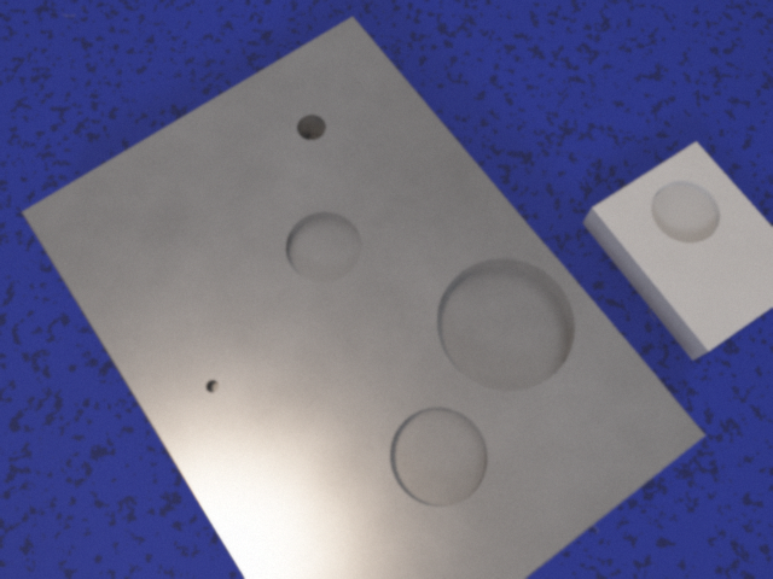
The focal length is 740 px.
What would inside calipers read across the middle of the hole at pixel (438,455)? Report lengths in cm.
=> 3.0 centimetres.
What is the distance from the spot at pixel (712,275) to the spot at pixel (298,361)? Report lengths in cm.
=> 14.7 centimetres.
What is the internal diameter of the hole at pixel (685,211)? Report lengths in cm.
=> 2.5 centimetres.
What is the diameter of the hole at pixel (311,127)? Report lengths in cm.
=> 1.0 centimetres.
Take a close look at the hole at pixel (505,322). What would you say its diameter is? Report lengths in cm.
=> 4.5 centimetres.
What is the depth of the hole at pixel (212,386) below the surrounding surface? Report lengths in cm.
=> 0.5 centimetres.
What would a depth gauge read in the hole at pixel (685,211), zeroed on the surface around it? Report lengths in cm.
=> 0.4 centimetres.
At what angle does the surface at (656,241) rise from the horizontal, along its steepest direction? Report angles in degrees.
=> 0°.
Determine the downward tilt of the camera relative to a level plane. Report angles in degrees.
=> 72°.
